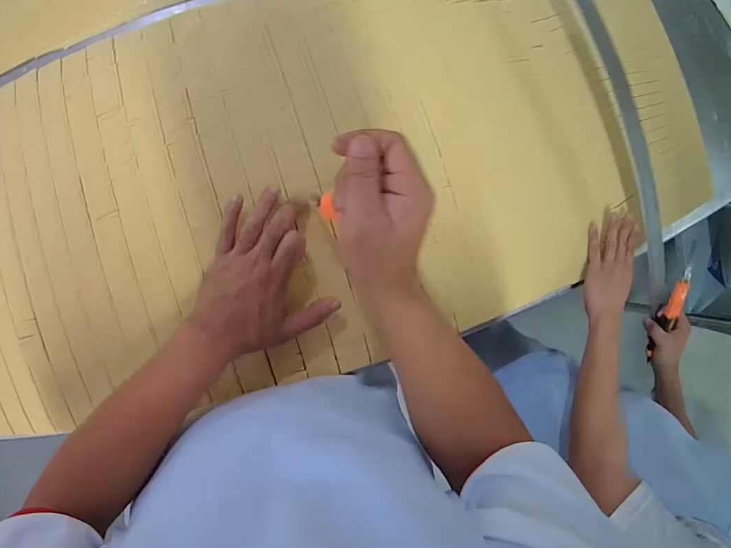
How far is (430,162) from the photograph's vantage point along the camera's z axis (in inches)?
20.01

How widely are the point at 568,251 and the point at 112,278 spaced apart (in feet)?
1.958

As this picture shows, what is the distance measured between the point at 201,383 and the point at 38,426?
11.97 inches

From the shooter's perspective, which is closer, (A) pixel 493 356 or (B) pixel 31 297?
(B) pixel 31 297

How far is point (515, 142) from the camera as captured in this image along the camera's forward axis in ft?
1.745

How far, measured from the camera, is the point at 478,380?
36.4 centimetres

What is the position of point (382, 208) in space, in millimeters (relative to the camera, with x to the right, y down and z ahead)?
(13, -46, 307)

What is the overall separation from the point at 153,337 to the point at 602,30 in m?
0.718

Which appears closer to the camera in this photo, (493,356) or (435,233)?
(435,233)

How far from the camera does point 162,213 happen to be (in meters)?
0.445

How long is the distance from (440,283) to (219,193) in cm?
28.0

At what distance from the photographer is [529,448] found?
13.49 inches

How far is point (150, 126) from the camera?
1.426ft

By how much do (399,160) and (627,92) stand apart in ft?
1.376

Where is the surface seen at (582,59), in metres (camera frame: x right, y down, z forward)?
(0.353, -0.313, 0.548)

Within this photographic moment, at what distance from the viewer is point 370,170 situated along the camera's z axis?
0.304 meters

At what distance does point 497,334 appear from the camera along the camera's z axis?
77.5cm

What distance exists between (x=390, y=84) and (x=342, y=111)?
72mm

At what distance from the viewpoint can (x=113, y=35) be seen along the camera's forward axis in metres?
0.413

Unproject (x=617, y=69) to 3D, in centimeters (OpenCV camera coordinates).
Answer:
(36.6, -26.5, 47.8)
